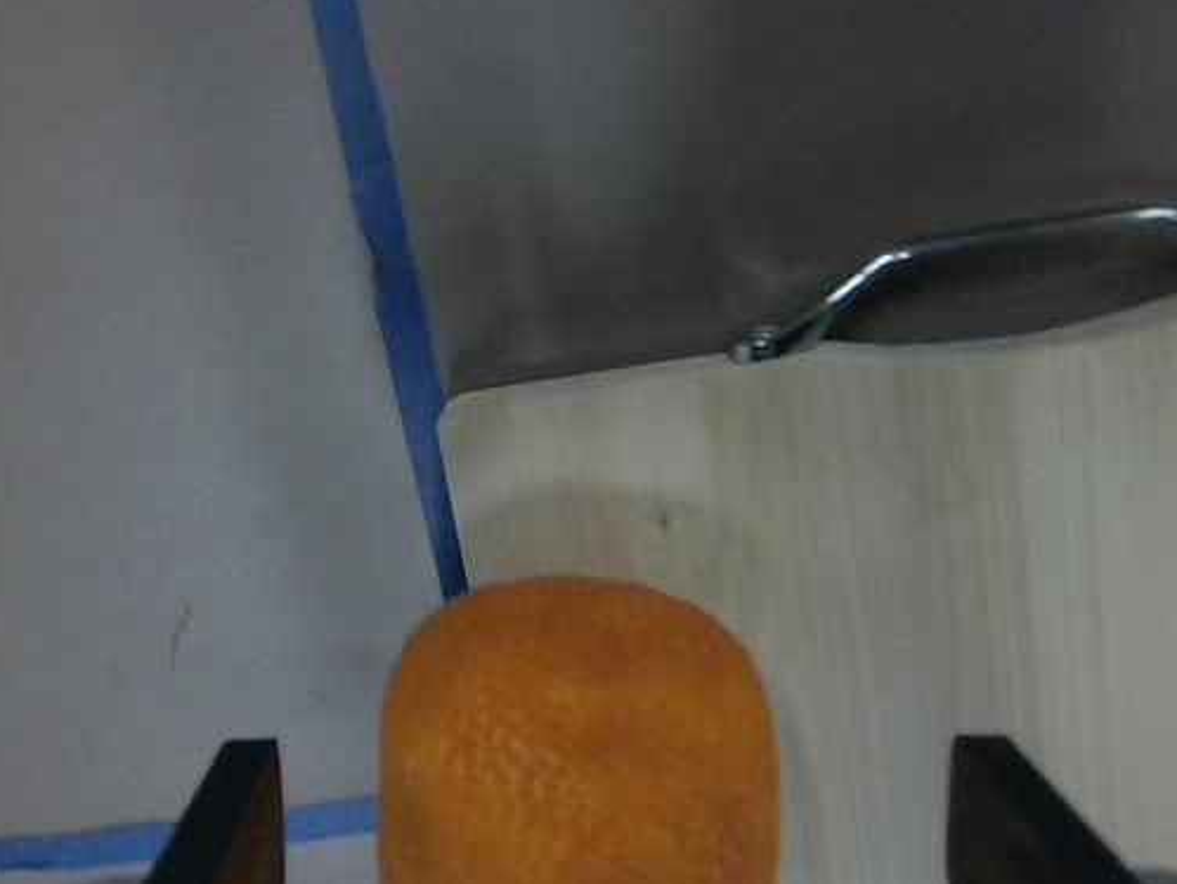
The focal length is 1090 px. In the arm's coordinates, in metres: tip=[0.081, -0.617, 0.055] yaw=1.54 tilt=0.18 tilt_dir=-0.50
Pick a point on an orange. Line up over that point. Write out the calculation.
Orange: at (580, 748)
Where the gripper would land: (606, 765)
Offset right in the image ≈ -0.004 m
Offset up in the image ≈ 0.003 m
Image right, in the arm's axes = (cos(yaw), sin(yaw)) = (cos(1.54), sin(1.54)) = (0.031, 1.000)
Image up, in the arm's axes = (-sin(yaw), cos(yaw)) = (-1.000, 0.031)
Move = offset right × image right + offset up × image up = -0.004 × (0.031, 1.000) + 0.003 × (-1.000, 0.031) = (-0.003, -0.004) m
Target = tip + move = (0.081, -0.617) + (-0.003, -0.004) = (0.078, -0.621) m
Distance to move = √((-0.003)² + (-0.004)²) = 0.005 m
Lined up before moving (within 0.02 m)? 0.005 < 0.02, so yes
